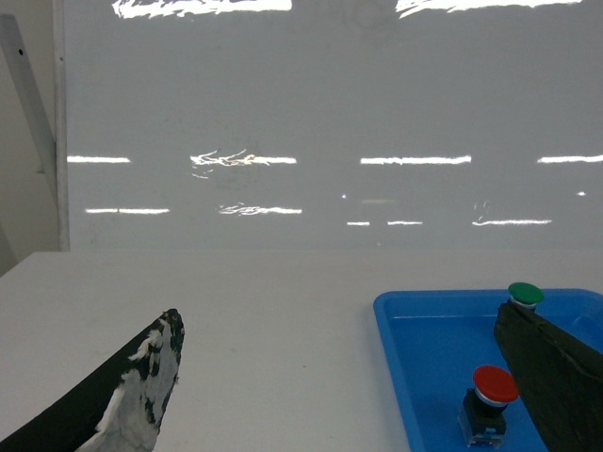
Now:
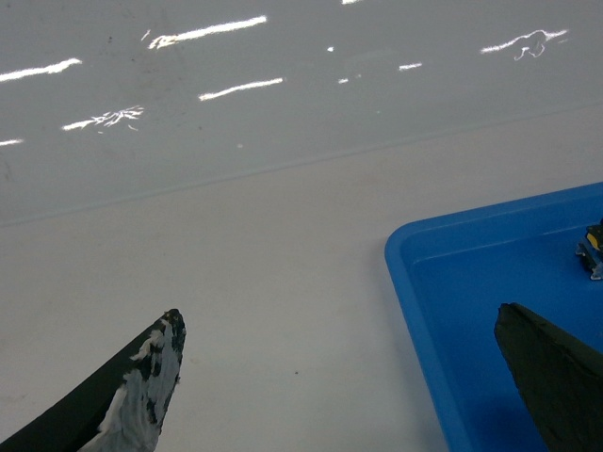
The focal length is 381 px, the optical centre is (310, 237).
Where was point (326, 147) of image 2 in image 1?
[340, 244]
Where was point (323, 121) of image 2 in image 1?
[341, 226]
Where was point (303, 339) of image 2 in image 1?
[312, 351]
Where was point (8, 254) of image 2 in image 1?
[97, 271]
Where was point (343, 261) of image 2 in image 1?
[344, 311]
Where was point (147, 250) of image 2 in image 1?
[204, 285]
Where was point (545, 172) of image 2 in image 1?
[485, 283]
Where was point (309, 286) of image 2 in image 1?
[319, 322]
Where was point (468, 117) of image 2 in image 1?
[440, 243]
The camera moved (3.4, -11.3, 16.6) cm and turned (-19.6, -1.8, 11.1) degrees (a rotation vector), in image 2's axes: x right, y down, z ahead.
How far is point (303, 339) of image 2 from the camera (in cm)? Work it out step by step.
Match in image 1: (312, 351)
Lens distortion: small
With the camera's turn undone = (312, 351) rotated by (19.6, 1.8, -11.1) degrees = (332, 215)
Shift in y = 215 - 339 = -124 px
Pixels from centre = 215 - 237 = -22 px
Depth = (focal length · move down - pixels from centre · move ahead) / shift = (381 · (-11.3) - (-22) · 16.6) / (-124) = (-4305.3 - (-365.2)) / (-124) = -3940.1 / (-124) = 31.8 cm
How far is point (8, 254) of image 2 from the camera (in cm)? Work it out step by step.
Match in image 1: (97, 271)
Lens distortion: small
With the camera's turn undone = (97, 271) rotated by (19.6, 1.8, -11.1) degrees = (108, 180)
Shift in x = 108 - 8 = 100 px
Pixels from centre = 108 - 310 = -202 px
Depth = (focal length · move right - pixels from centre · move ahead) / shift = (381 · 3.4 - (-202) · 16.6) / 100 = (1295.4 - (-3353.2)) / 100 = 4648.6 / 100 = 46.5 cm
